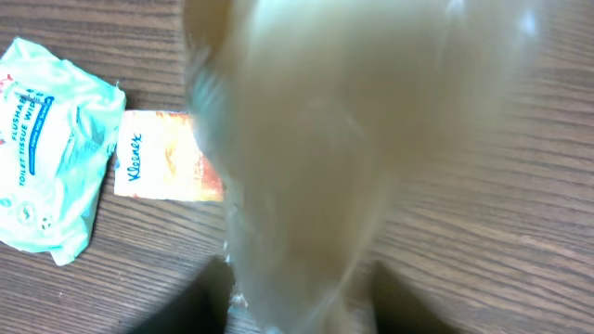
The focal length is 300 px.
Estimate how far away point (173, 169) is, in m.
0.175
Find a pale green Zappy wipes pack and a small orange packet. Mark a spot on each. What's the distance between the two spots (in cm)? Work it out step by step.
Pale green Zappy wipes pack: pixel (62, 106), depth ≈ 16.9 cm
Small orange packet: pixel (163, 167), depth ≈ 17.5 cm
Difference across the image ≈ 6.5 cm
Depth difference = 17.5 - 16.9 = 0.6 cm
Total distance = sqrt(difference across the image^2 + depth difference^2) = sqrt(6.5^2 + 0.6^2) = 6.5 cm
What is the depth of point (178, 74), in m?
0.202
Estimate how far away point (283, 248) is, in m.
0.203
